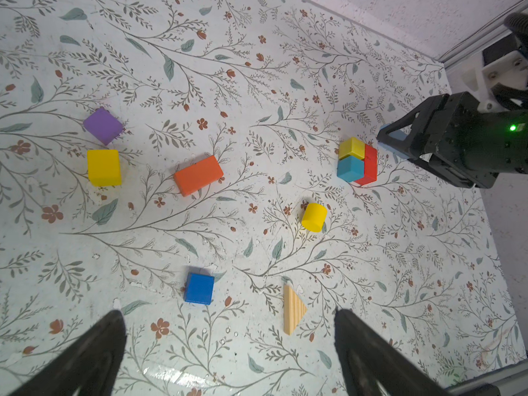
(1) If a plan requires the yellow cylinder located at (315,213) to be right of the gripper in the camera view, is that requirement met? Return JSON.
Solution: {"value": "yes"}
(2) To shift a zoomed-in viewing window from the purple block located at (102,124) over to the blue cube located at (199,290), would the window move left or right? Return JSON.
Solution: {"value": "right"}
(3) Which side of the yellow cube located at (104,169), left or right, should a spoon go if it must sit between the yellow cube located at (104,169) and the yellow cylinder located at (315,213) in the picture? Return JSON.
Solution: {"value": "right"}
(4) Which way should the camera pan to push the yellow cube located at (104,169) out of the frame as quickly as possible: right or left? Return JSON.
Solution: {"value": "right"}
(5) Which way would you flick the blue cube located at (199,290), left or right from the camera's view, to shrink its gap to the purple block located at (102,124)? Return JSON.
Solution: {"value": "left"}
